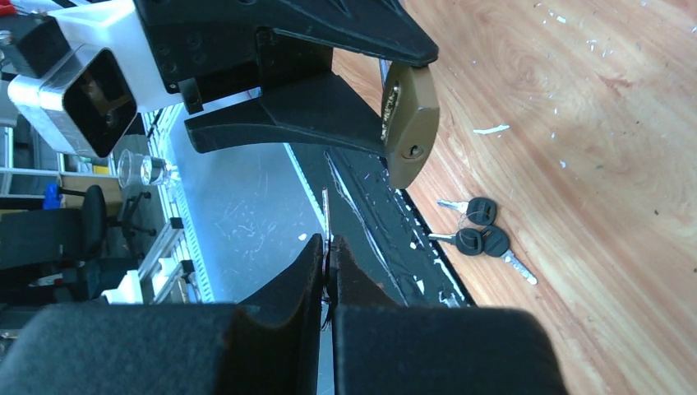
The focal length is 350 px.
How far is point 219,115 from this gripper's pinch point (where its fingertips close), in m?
0.107

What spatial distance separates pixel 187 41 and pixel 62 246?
3.523 metres

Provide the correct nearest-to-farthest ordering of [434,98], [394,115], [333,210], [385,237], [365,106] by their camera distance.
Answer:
[434,98]
[394,115]
[365,106]
[385,237]
[333,210]

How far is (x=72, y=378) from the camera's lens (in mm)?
29

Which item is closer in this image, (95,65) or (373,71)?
(95,65)

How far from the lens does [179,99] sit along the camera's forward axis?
7.96 inches

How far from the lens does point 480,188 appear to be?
1.135 ft

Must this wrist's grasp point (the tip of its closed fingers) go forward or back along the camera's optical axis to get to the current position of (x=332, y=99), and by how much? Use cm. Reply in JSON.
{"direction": "forward", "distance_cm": 6.5}

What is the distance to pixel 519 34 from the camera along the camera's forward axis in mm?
327

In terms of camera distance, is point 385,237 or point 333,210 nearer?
point 385,237

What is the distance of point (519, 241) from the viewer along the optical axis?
31.9cm

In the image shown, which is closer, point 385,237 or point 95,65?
point 95,65

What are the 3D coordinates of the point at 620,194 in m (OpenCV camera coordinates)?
(0.213, -0.001, 0.271)

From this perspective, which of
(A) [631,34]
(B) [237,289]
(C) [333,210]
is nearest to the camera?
(A) [631,34]

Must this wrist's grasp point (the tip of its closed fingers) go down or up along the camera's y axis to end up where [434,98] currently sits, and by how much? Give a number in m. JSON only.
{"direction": "up", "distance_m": 0.058}

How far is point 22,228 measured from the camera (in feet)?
9.129

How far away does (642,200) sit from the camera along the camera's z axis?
262 millimetres

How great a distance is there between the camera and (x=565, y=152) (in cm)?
29.8

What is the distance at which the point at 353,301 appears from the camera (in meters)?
0.078

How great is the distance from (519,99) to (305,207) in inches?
12.18

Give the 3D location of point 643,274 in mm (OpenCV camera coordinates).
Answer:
(221, 59, 260)

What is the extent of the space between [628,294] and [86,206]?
3.667 m

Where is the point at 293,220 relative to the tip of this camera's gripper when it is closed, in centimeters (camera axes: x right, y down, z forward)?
(-7.3, 1.9, 38.4)

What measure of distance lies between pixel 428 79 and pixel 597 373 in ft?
0.922

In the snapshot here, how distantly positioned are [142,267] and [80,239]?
104.70 inches

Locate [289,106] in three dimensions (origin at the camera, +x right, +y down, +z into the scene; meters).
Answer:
(-0.033, -0.052, 0.208)
